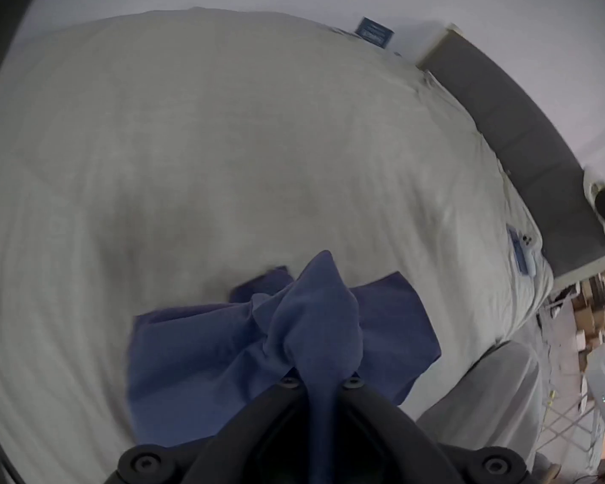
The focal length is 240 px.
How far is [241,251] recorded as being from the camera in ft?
0.761

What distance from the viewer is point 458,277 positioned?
0.340 m

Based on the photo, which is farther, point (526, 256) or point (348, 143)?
point (526, 256)

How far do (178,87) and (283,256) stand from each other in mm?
311

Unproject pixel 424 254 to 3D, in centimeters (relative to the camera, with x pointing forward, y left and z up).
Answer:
(33.0, -18.1, -1.6)

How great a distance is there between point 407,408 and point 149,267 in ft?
1.069

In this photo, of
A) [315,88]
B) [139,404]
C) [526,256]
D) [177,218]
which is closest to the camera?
[139,404]

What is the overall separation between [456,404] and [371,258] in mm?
285

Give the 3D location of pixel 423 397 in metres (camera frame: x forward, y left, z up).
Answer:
(0.241, -0.154, -0.200)

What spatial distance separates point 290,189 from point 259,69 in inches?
11.37

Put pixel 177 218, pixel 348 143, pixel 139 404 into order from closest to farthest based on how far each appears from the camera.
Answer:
pixel 139 404 → pixel 177 218 → pixel 348 143

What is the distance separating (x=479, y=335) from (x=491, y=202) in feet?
1.262

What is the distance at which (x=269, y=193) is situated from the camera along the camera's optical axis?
0.272 meters

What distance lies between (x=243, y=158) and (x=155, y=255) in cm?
15.2

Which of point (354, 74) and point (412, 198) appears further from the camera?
point (354, 74)

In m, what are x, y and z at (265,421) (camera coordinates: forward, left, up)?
(0.061, 0.013, -0.056)

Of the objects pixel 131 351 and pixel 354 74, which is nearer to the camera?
pixel 131 351

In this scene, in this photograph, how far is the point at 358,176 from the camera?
340 millimetres

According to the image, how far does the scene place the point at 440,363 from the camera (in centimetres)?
26.7

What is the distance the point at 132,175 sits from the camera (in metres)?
0.217

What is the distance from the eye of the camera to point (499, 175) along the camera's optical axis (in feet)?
1.951

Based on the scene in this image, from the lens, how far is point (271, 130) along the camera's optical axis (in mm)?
316

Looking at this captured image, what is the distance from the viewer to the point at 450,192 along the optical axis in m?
0.432
